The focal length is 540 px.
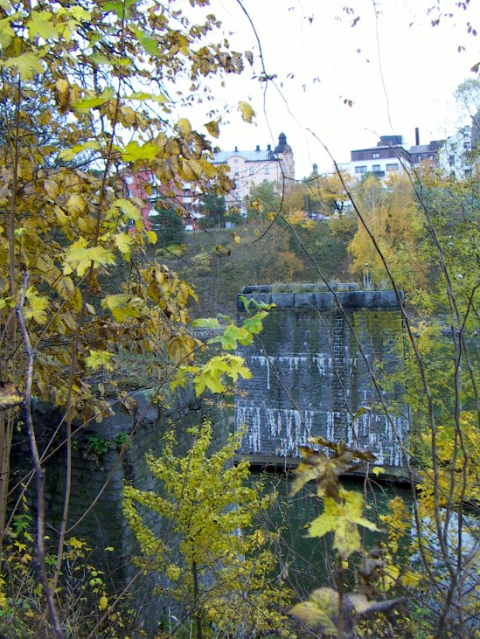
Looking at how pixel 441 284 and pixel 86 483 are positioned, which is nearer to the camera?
pixel 86 483

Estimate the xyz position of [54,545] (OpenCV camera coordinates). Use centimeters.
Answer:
(-187, 227, 535)

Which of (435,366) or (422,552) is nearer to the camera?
(422,552)

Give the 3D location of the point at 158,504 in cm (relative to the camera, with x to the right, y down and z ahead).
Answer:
(-81, 185, 532)

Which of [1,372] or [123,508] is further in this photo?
[123,508]

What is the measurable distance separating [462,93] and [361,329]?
5.90m

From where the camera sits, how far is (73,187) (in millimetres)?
2741

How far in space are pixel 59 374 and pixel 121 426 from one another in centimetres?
262

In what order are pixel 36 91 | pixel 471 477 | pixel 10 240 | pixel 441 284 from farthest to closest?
pixel 441 284, pixel 471 477, pixel 36 91, pixel 10 240

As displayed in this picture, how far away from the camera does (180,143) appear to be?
2.45 m

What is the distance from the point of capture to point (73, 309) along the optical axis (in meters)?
2.76

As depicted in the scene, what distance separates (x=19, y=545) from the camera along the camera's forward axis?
4.42 meters

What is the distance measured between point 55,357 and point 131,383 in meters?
2.96

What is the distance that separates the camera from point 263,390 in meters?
15.1

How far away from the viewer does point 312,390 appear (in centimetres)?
1469

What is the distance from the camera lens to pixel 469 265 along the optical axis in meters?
8.11

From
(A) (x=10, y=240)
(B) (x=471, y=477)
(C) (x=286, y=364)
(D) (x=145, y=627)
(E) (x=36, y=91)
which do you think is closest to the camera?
(A) (x=10, y=240)

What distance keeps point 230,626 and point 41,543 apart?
2.71m

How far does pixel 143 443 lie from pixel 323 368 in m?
9.33

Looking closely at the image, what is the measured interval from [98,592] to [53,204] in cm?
415

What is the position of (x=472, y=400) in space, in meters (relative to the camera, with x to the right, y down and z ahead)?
(4.51, 1.58, 10.43)

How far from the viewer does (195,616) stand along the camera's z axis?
4911 mm

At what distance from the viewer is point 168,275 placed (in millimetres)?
2916
